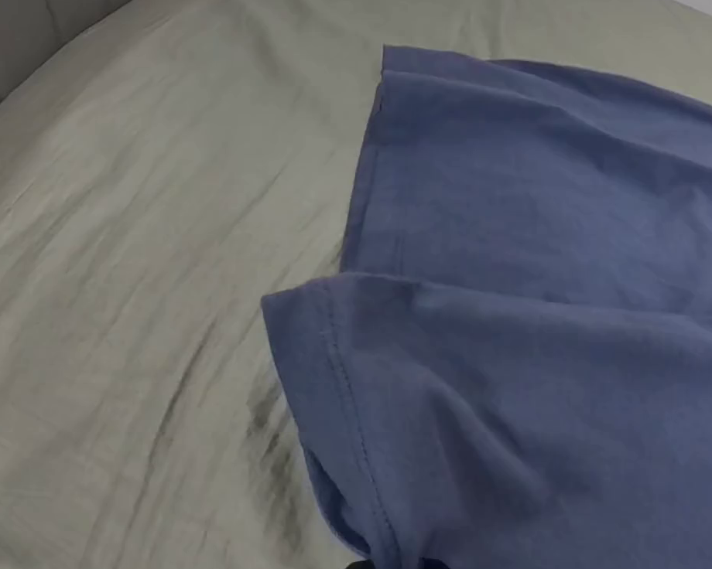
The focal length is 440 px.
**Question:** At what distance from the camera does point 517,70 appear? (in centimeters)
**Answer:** 28.5 cm

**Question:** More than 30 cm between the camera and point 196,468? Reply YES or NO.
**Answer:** NO

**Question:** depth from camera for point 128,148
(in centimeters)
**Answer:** 27.2 cm

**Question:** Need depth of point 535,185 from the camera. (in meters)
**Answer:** 0.213 m

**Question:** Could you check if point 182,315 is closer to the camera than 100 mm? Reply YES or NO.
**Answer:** NO

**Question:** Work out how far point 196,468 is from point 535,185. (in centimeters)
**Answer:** 20.2 cm

